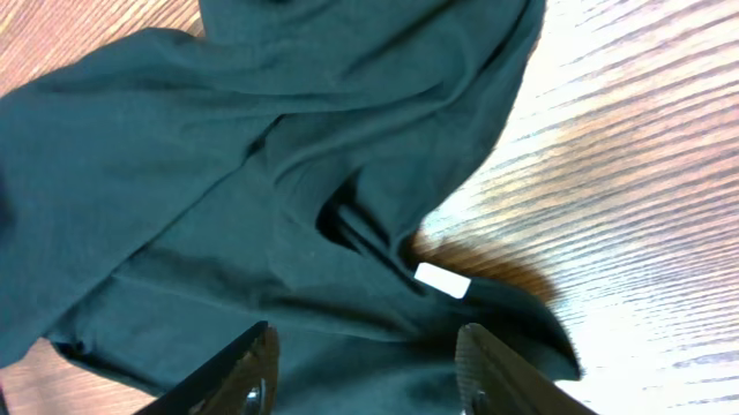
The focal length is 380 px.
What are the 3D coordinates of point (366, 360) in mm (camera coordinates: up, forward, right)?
(-103, 250, 0)

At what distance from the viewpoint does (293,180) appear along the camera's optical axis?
0.750 feet

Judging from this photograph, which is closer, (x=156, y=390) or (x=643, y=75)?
(x=643, y=75)

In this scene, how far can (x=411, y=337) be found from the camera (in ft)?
0.779

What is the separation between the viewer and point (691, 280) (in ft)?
0.590

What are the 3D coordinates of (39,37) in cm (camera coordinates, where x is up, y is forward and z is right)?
(13.2, 29.1, -25.6)

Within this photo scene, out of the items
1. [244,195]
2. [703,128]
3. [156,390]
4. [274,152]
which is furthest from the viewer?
[156,390]

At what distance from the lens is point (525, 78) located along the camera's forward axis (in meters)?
0.182

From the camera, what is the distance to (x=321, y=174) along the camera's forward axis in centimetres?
22.5

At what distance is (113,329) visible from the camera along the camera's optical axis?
0.339m

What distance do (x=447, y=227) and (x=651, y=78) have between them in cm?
11.7

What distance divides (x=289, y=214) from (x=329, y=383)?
12.3 centimetres

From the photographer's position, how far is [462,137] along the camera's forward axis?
0.194 meters

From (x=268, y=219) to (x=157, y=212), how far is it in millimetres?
96

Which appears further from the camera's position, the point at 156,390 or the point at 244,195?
the point at 156,390

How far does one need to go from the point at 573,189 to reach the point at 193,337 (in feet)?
0.983

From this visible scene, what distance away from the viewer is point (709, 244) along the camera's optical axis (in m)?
0.173

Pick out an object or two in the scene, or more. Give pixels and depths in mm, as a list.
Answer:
- white tag [440, 280]: 220 mm
